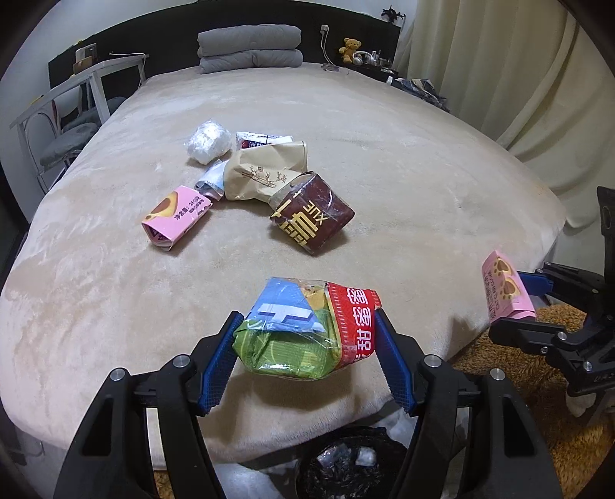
Q: Locate the white wad and estimate the distance from the camera (cm).
A: (208, 142), 24.1 centimeters
Q: What depth would a depth sensor at the camera report for the point at (359, 266) (cm)? Leave out the unit.
A: 20.5
Q: Give me the depth of the point at (237, 289). Answer in cm. Leave out the unit.
A: 17.2
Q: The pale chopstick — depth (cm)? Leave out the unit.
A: not visible
Q: At which pixel can you see a tan paper bag, and how far away, in cm?
A: (265, 173), 21.4 centimeters
Q: At which pixel can you see a beige bed, and how far away, in cm?
A: (404, 173), 31.2 centimeters
Q: Depth to the dark red bag, please. Answer in cm. Leave out the unit.
A: 19.5
